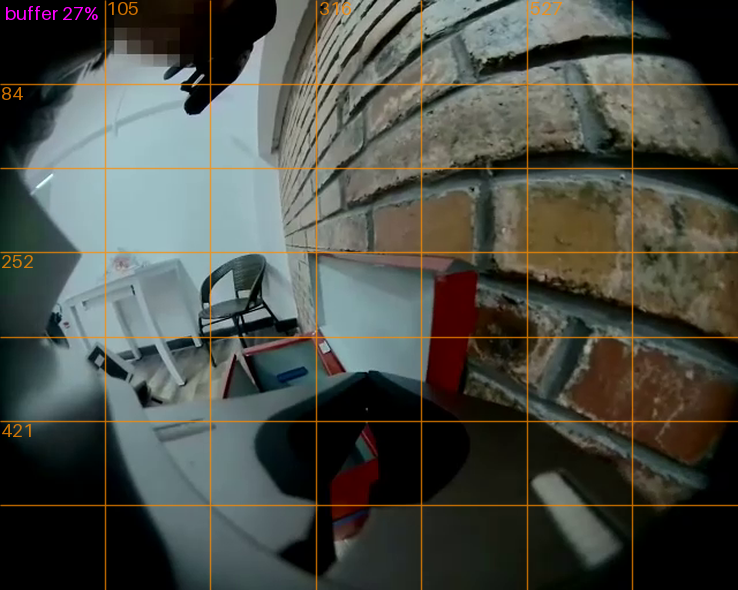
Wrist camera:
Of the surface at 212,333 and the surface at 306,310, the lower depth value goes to the surface at 306,310.
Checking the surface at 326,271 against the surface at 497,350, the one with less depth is the surface at 497,350.
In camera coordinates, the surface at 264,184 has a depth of 107.5 cm.
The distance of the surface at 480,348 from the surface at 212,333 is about 182.5 cm.
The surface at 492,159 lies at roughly 6.8 cm from the camera.
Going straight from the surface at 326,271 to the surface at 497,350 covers 30.7 cm.
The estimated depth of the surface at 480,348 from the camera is 9.9 cm.
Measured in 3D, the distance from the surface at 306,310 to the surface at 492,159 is 86.1 cm.
